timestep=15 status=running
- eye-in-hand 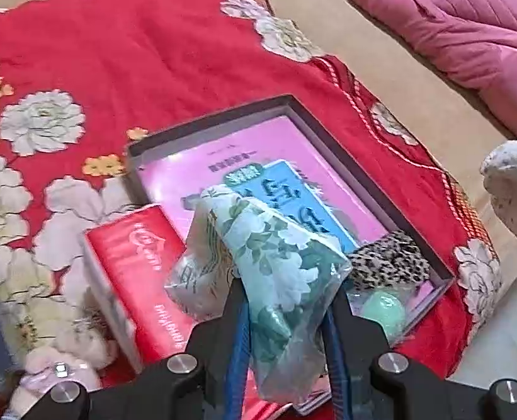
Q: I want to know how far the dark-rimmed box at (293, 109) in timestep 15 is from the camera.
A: Around 48.5 cm.
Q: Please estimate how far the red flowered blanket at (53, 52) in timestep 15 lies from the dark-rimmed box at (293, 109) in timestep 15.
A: Around 35.3 cm.
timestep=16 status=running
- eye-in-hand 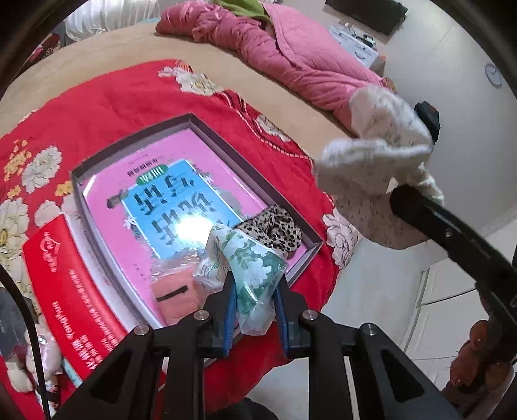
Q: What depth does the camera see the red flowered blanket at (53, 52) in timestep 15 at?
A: That's 46.3 cm.
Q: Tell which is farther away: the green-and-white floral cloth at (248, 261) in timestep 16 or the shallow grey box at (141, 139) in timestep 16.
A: The shallow grey box is the more distant one.
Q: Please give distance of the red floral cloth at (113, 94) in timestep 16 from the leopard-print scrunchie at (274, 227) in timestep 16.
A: Roughly 46.0 cm.
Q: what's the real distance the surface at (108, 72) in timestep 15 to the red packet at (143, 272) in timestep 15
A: Just about 33.5 cm.
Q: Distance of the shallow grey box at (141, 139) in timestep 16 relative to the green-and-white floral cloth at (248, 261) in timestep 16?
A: Straight line: 27.7 cm.
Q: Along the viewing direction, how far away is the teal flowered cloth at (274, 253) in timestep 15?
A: 11.4 cm, roughly.
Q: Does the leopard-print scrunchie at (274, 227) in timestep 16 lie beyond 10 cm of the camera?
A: Yep.
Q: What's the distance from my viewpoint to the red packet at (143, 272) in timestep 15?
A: Maybe 25.7 cm.
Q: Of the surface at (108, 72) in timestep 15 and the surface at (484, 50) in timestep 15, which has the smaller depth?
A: The surface at (108, 72) in timestep 15, I think.
